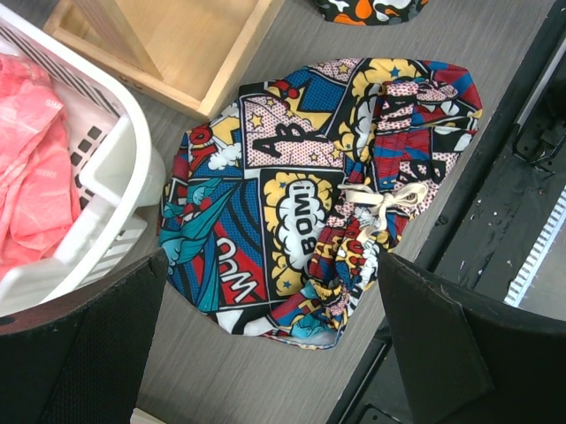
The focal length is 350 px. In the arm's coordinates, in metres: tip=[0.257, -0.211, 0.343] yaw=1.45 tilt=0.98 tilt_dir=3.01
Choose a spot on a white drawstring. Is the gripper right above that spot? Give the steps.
White drawstring: pixel (411, 194)
Going straight down, the gripper lands at: (274, 252)
Offset right in the image ~ 0.185 m
Offset up in the image ~ 0.077 m
Image right, in the arm's axes = (cos(yaw), sin(yaw)) = (cos(1.45), sin(1.45)) = (0.121, 0.993)
Image up, in the arm's axes = (-sin(yaw), cos(yaw)) = (-0.993, 0.121)
Move = offset right * image right + offset up * image up = 0.185 * (0.121, 0.993) + 0.077 * (-0.993, 0.121) = (-0.054, 0.193) m
New position = tip + move = (0.257, -0.211) + (-0.054, 0.193) = (0.203, -0.018) m
Distance to move = sqrt((-0.054)**2 + 0.193**2) = 0.200 m
Lined up (within 0.02 m)? 0.200 >= 0.02, so no
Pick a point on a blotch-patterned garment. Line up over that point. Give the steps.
Blotch-patterned garment: pixel (289, 190)
Going straight down, the gripper lands at: (274, 252)
Offset right in the image ~ 0.020 m
Offset up in the image ~ 0.082 m
Image right, in the arm's axes = (cos(yaw), sin(yaw)) = (cos(1.45), sin(1.45)) = (0.121, 0.993)
Image up, in the arm's axes = (-sin(yaw), cos(yaw)) = (-0.993, 0.121)
Move = offset right * image right + offset up * image up = 0.020 * (0.121, 0.993) + 0.082 * (-0.993, 0.121) = (-0.079, 0.030) m
New position = tip + move = (0.257, -0.211) + (-0.079, 0.030) = (0.178, -0.181) m
Distance to move = sqrt((-0.079)**2 + 0.030**2) = 0.085 m
Already lined up (within 0.02 m)? 0.085 >= 0.02, so no
